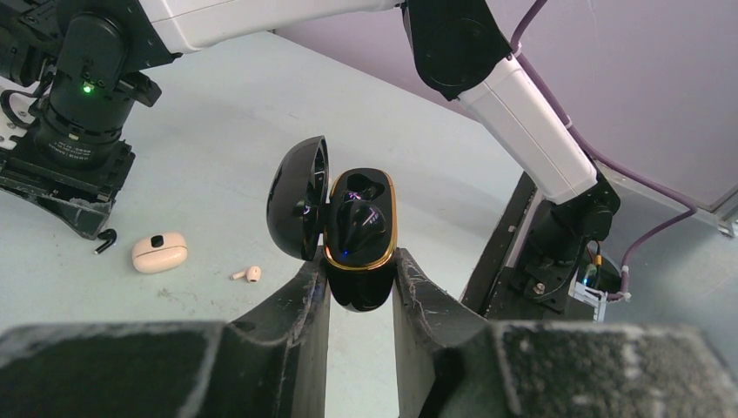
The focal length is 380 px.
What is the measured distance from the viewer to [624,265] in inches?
20.25

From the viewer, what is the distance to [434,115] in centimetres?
73.1

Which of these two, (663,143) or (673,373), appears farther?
(663,143)

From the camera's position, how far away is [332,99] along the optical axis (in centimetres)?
71.1

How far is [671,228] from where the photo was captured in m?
0.602

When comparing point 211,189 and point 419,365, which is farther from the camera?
point 211,189

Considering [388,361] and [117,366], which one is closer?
[117,366]

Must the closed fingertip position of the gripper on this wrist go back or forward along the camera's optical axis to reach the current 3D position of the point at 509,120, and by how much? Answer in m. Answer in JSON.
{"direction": "forward", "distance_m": 0.174}

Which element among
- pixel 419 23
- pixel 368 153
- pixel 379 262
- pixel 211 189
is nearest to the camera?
pixel 379 262

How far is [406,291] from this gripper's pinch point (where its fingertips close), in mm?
52

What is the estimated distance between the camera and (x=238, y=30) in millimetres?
268

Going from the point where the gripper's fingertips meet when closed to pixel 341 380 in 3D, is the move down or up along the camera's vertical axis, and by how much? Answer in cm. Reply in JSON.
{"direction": "down", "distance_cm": 14.6}

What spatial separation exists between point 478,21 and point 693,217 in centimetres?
63.0

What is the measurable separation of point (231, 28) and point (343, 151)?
34.5 centimetres

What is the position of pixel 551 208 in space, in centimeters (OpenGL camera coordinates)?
(22.4, 0.2, -46.5)

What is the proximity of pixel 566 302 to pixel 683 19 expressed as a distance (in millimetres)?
461

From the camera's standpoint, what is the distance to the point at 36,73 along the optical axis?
29.3 centimetres

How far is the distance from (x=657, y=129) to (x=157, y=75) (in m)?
0.890

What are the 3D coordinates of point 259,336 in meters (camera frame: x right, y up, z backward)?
(-0.020, -0.023, -0.067)

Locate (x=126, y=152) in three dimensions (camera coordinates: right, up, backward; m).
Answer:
(-0.265, 0.062, -0.401)

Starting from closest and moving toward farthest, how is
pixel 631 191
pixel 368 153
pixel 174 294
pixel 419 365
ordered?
pixel 419 365, pixel 174 294, pixel 368 153, pixel 631 191

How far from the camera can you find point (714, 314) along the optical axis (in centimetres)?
49.0

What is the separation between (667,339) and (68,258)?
1.676ft

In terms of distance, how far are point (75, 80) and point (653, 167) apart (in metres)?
0.842

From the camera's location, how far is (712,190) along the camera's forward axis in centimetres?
65.0

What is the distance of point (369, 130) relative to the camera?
2.165 ft

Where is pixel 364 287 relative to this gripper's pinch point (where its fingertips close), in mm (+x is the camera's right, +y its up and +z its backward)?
(0, -6, 36)
